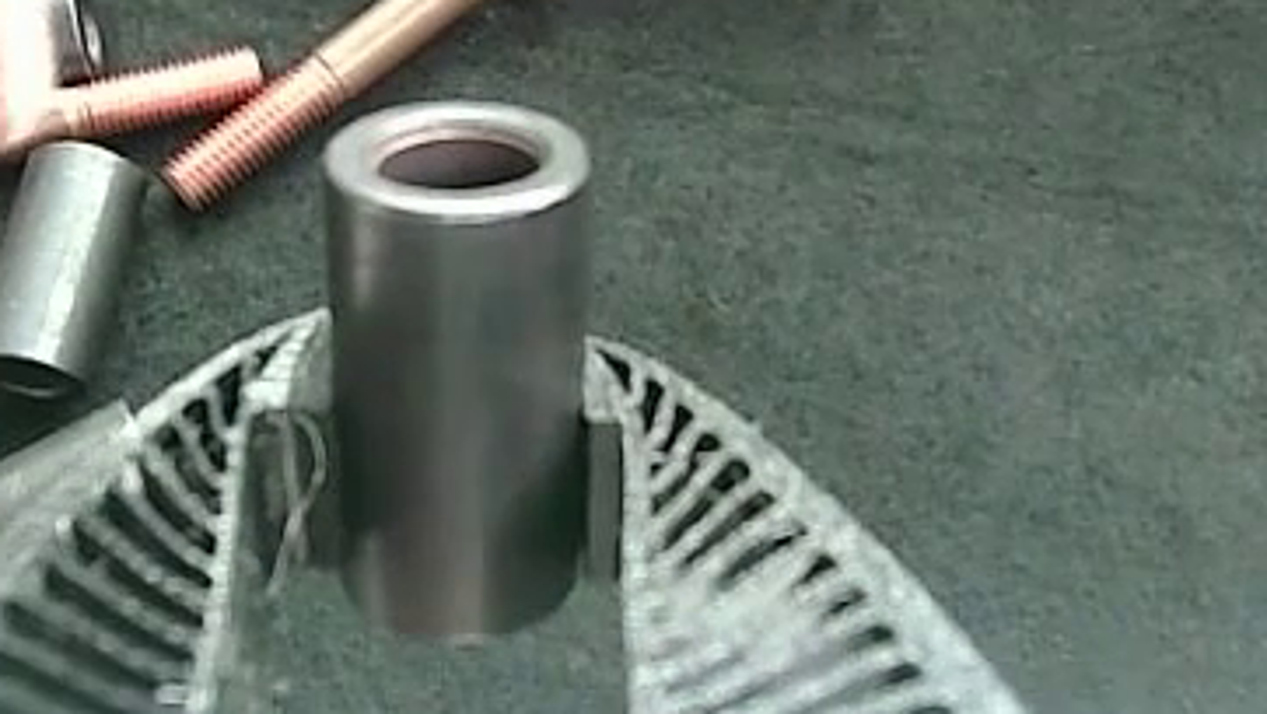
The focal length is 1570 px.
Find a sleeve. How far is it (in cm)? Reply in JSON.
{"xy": [453, 477], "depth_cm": 11.6}
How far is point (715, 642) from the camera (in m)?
0.096
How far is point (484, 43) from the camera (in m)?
0.260
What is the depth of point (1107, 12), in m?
0.262
